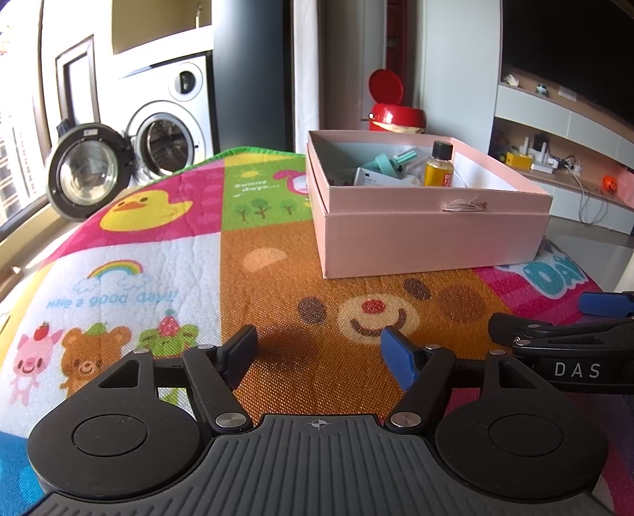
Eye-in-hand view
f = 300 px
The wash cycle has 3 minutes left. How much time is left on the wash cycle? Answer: 3 minutes
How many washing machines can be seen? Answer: One
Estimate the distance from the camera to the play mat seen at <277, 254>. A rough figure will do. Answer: 9 in.
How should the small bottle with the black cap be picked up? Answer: Grip it gently by its sides and keep it upright
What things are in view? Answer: A pink open box holding a small bottle and other items, a colourful mat, a washing machine, a red container, a TV and black gripper parts
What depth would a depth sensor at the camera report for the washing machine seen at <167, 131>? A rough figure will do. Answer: 50 in.
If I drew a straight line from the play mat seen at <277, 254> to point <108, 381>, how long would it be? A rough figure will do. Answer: 7 in.
